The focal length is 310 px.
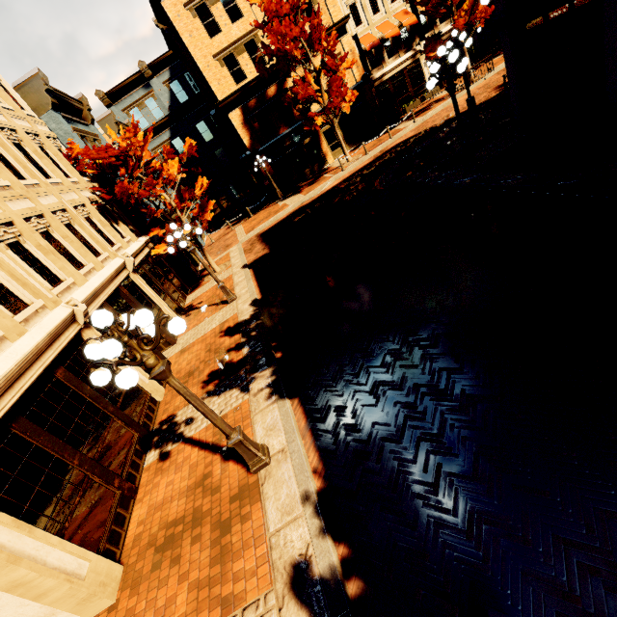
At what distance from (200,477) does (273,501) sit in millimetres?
2048

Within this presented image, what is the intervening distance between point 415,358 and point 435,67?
917cm

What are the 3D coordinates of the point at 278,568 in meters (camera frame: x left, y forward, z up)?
(0.40, 4.08, -3.43)

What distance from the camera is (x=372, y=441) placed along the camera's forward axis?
4941 mm

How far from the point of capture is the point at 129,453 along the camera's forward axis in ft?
23.7

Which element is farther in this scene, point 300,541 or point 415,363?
point 415,363

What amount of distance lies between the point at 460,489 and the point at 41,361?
7.83m

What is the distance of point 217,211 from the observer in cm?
3634

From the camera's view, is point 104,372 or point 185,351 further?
point 185,351

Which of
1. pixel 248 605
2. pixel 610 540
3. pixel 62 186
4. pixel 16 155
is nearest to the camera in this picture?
pixel 610 540

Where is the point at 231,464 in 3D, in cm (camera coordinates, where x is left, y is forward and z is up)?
(148, 594, -300)

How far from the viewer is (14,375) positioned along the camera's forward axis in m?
5.54

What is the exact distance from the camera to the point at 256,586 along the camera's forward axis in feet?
13.4

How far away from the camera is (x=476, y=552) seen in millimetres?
3322

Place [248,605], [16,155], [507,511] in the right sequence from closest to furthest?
[507,511]
[248,605]
[16,155]

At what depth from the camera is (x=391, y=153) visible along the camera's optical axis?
736 inches

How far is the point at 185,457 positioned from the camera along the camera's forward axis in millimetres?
6805

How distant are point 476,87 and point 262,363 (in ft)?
79.1

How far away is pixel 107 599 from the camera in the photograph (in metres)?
4.87

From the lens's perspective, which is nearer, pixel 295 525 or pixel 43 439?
pixel 295 525

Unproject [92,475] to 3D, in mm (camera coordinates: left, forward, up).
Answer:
(4237, 6039, -3274)

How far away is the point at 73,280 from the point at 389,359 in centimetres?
923

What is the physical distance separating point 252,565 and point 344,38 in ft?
101
